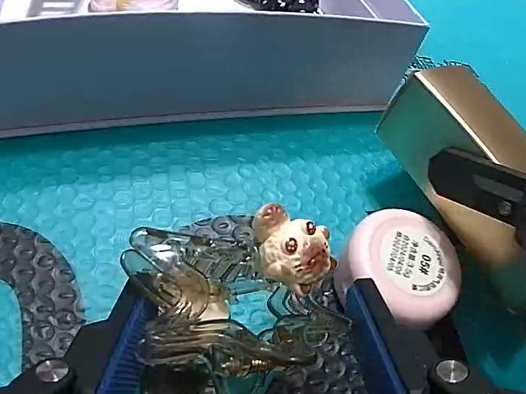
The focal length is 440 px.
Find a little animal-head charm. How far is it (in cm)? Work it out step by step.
Pixel: (294, 257)
Endpoints: (252, 231), (330, 270)
Apparent size = √((330 - 252)² + (270 - 231)²) = 87 px
Physical size ≈ 2.1 cm
Depth = focal length · physical size / apparent size = 440 · 2.1 / 87 = 10.6 cm
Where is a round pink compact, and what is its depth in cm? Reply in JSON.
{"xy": [398, 250], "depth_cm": 15.5}
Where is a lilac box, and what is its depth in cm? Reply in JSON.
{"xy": [26, 72], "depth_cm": 15.6}
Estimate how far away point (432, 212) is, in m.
0.199
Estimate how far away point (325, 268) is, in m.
0.104
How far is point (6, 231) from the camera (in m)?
0.149
